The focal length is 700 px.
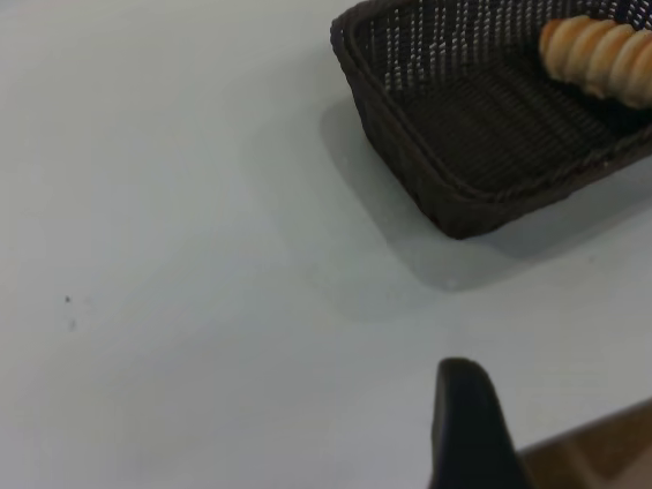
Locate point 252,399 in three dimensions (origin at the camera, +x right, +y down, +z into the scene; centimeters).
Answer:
(-4.8, 10.2, 46.4)

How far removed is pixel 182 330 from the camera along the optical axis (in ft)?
1.612

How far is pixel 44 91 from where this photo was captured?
617 millimetres

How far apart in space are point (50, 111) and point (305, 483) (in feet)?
1.251

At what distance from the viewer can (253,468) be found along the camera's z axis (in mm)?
440

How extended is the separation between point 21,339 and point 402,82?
1.137 feet

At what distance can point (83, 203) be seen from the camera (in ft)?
1.806

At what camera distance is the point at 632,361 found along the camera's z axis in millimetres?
474

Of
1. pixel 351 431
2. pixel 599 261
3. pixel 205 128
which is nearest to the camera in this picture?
pixel 351 431

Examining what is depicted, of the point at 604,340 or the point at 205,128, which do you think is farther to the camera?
the point at 205,128

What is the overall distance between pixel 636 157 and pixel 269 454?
30.9 cm

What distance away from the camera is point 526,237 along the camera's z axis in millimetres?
528

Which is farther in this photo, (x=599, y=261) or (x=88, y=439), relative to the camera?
(x=599, y=261)

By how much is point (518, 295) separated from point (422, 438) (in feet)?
0.416

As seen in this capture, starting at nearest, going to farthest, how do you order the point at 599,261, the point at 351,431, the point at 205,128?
the point at 351,431
the point at 599,261
the point at 205,128

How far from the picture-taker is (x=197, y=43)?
0.647 metres

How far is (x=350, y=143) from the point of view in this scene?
1.902 ft

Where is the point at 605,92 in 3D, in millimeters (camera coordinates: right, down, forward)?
(221, -121, 568)

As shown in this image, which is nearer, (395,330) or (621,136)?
(395,330)

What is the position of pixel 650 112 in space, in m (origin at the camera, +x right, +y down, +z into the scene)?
(0.258, -0.106, 0.572)

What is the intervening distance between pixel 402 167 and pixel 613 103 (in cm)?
19.4

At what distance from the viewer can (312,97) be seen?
609 millimetres

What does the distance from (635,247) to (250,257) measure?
281 millimetres
